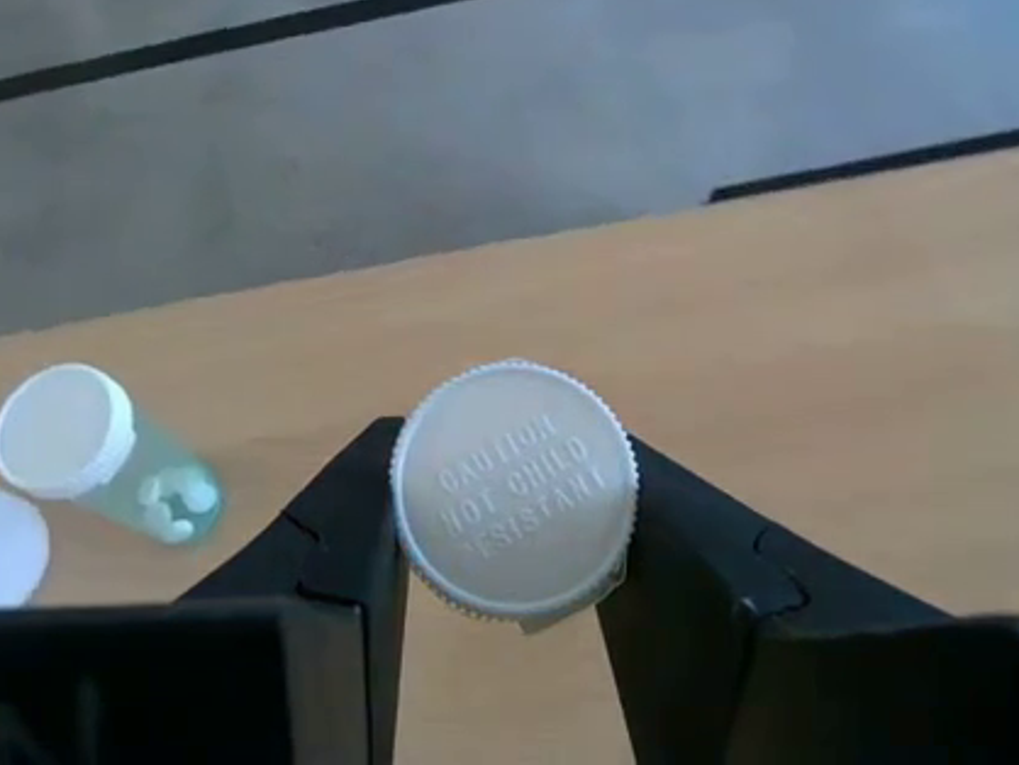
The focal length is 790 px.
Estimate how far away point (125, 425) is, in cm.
15.5
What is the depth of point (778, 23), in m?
1.531
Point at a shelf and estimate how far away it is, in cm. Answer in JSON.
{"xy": [861, 305], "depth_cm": 20.7}
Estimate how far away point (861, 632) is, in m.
0.047
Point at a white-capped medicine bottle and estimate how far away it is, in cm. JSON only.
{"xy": [513, 493], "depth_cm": 8.4}
